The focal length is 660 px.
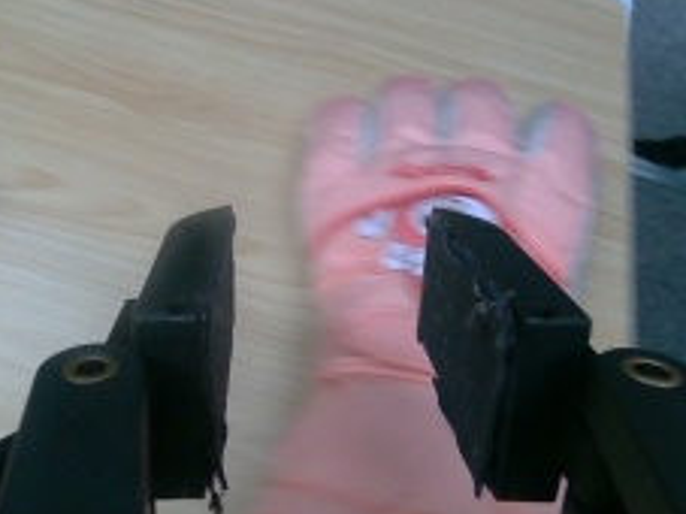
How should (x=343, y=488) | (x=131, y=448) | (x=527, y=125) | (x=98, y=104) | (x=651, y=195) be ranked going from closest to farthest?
(x=131, y=448) < (x=343, y=488) < (x=527, y=125) < (x=98, y=104) < (x=651, y=195)

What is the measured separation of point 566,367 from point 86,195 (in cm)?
21.5

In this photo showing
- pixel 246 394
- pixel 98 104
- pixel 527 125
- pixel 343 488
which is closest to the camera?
pixel 343 488

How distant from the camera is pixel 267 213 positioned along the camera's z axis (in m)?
0.26

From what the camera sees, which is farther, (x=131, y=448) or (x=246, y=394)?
(x=246, y=394)

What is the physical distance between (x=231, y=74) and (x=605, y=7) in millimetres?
220

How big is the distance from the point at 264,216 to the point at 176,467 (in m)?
0.18

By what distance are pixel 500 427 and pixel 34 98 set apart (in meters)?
0.26

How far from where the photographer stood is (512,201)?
0.719ft

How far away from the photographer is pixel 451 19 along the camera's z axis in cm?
35.0

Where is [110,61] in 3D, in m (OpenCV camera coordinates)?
(-0.108, -0.090, 0.291)

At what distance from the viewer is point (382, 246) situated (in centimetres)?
21.5

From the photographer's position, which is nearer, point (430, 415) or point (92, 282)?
point (430, 415)

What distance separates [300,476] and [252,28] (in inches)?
9.16

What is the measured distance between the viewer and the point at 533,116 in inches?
10.22

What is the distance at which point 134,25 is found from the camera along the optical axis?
30.8 cm

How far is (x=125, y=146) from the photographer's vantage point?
0.26 meters

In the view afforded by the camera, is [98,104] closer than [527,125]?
No

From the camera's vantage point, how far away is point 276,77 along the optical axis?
0.30 m

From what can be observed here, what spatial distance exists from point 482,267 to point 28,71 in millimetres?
265

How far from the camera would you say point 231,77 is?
0.978ft

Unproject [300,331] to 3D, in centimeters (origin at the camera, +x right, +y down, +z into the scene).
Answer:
(-1.5, 2.6, 23.2)

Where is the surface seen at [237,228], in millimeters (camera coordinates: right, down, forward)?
(-41, -11, 251)
